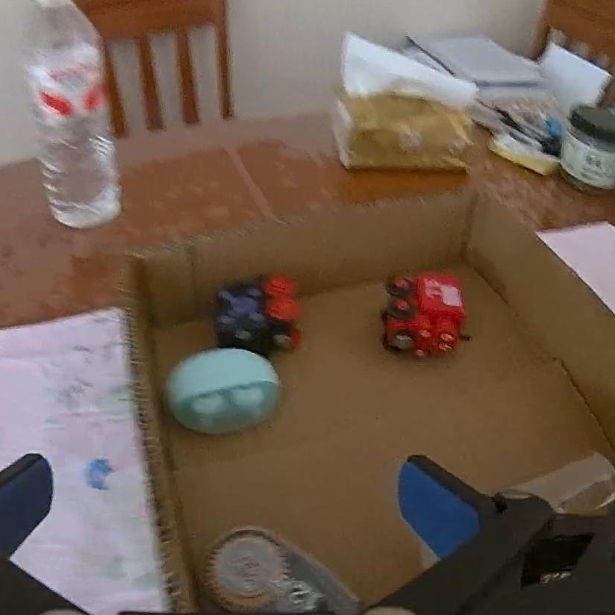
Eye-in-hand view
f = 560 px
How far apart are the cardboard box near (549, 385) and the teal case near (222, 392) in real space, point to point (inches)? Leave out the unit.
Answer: 8
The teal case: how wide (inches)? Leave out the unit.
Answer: 2
